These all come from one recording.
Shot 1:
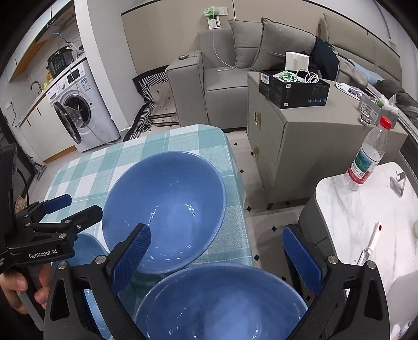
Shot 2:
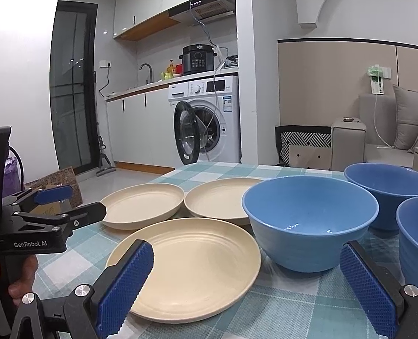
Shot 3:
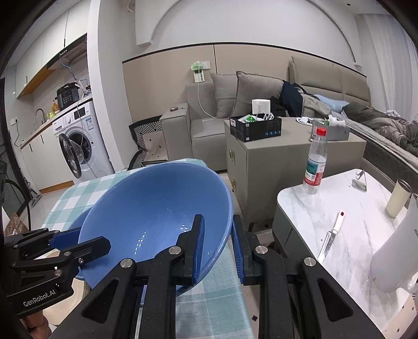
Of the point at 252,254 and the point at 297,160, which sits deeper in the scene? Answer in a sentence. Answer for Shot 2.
I'd go with the point at 297,160.
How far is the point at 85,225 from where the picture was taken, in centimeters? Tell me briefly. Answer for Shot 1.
11.5 cm or so.
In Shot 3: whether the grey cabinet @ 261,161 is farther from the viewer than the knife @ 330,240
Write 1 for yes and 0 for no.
1
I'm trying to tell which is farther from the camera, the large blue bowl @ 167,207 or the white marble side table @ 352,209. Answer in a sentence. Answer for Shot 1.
The white marble side table sits farther back.
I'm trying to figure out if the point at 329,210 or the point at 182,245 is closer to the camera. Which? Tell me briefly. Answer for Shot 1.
The point at 182,245, it seems.
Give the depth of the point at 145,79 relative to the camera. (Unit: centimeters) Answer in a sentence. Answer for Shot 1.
It's roughly 128.8 cm from the lens.
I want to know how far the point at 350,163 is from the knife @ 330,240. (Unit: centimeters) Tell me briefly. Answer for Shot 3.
Roughly 54.7 cm.
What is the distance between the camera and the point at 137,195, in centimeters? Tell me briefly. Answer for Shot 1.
Estimated at 22.9 cm.
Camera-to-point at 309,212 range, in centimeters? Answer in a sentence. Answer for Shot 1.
I'd say 38.7 cm.
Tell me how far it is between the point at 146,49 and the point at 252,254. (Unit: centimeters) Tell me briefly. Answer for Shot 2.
Straight line: 305.0 cm.
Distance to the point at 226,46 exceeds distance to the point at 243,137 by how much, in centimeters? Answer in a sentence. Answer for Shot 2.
It's 43.9 cm farther away.
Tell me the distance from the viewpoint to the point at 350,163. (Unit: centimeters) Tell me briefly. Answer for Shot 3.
About 61.6 cm from the camera.
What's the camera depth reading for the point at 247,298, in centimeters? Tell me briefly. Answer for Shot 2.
21.7 cm.
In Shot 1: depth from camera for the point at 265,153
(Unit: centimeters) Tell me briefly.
Looks like 54.8 cm.
